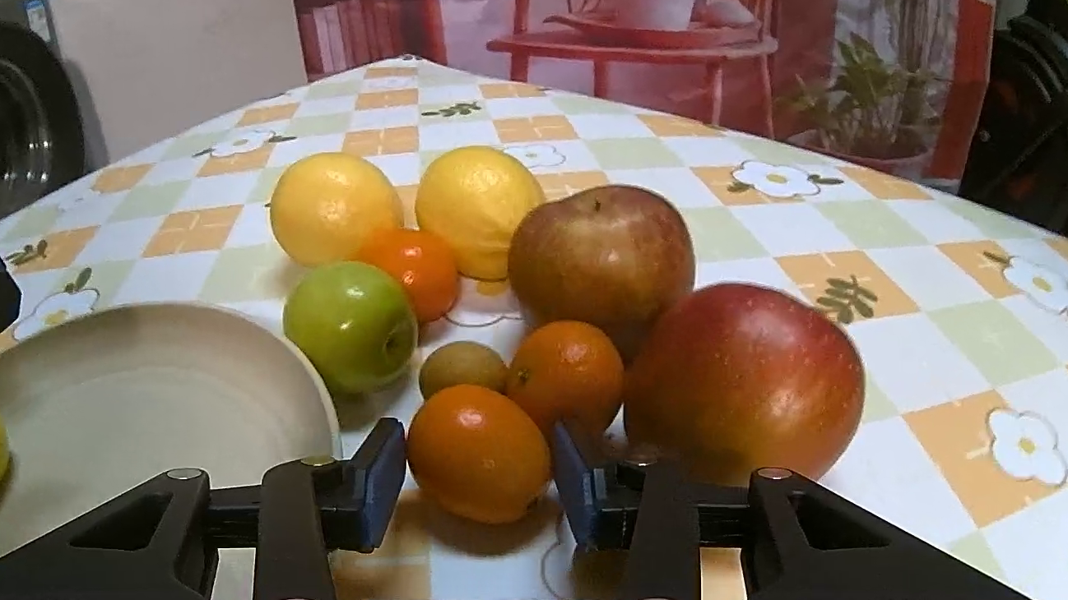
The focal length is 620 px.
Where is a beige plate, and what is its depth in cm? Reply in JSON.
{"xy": [309, 375], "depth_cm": 18.1}
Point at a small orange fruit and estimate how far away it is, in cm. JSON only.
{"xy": [478, 453], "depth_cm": 13.2}
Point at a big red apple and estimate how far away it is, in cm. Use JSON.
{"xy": [745, 375], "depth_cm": 13.5}
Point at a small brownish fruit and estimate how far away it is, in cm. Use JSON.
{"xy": [462, 368], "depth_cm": 19.1}
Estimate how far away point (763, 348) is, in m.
0.14
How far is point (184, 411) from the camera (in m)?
0.20
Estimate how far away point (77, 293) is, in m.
0.29
